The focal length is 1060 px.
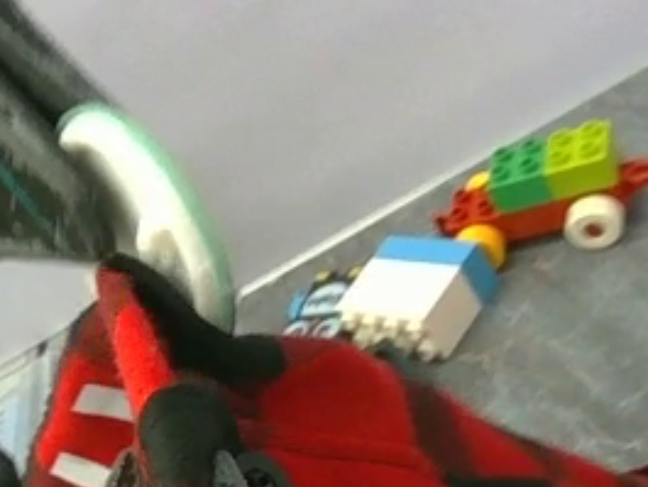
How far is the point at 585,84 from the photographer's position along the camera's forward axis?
2.540 feet

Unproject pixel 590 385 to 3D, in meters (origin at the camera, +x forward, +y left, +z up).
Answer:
(0.510, -0.123, -0.067)

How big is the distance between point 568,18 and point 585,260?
0.763 feet

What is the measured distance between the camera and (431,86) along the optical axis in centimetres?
75.4

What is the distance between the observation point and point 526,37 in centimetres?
74.9

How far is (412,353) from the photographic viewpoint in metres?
0.57

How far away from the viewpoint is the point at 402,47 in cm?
73.5

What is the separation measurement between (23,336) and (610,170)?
45.9 centimetres

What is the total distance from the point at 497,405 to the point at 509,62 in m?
0.31

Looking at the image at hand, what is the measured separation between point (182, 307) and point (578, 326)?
41.6 centimetres

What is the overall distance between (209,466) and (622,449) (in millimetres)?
379

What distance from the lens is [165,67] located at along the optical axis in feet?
2.34

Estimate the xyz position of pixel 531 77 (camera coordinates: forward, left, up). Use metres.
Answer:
(0.764, -0.139, 0.112)

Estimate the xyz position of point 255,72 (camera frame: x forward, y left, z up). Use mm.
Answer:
(725, 48, 114)

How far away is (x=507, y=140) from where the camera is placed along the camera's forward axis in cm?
78.5

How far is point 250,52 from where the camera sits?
2.357ft

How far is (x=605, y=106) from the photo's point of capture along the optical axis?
67.4cm
